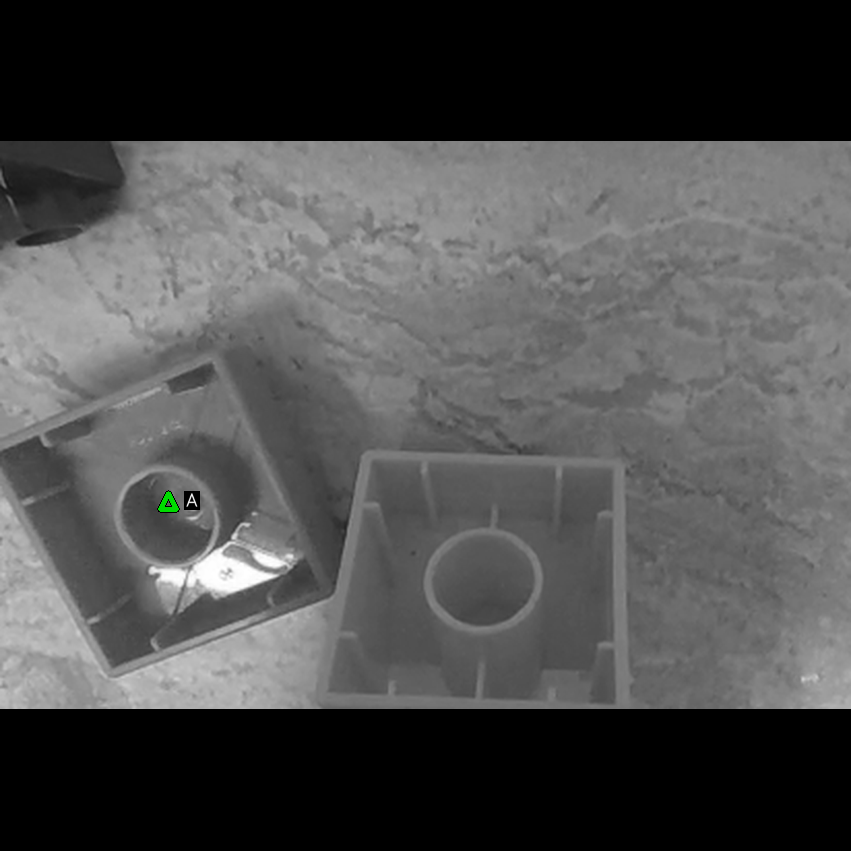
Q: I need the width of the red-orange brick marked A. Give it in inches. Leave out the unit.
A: 1.3
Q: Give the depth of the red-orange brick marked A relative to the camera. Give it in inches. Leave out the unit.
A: 4.0
